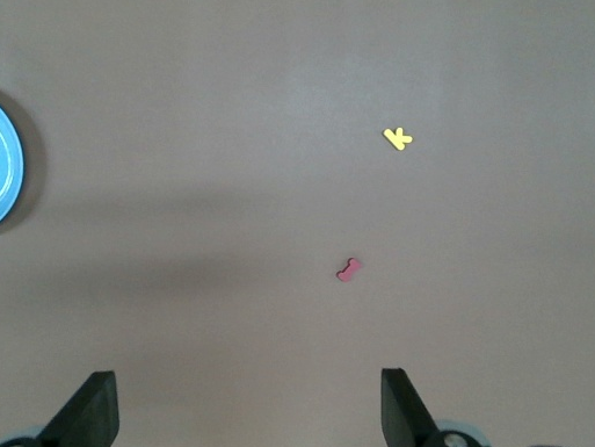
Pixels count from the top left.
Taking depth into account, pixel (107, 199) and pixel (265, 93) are 24.1 cm apart.
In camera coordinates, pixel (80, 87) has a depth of 53.7 cm.
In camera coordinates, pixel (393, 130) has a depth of 57.6 cm.
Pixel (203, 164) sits 56.5 cm from the camera.
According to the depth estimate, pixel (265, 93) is 55.6 cm from the camera.
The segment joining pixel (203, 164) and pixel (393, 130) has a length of 24.6 cm.
